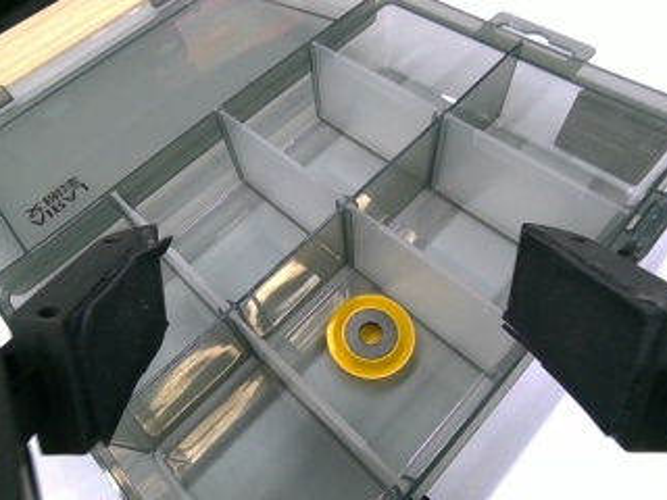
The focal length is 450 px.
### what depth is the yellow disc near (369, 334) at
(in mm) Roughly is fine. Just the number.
157

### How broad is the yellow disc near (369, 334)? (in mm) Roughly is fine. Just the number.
30

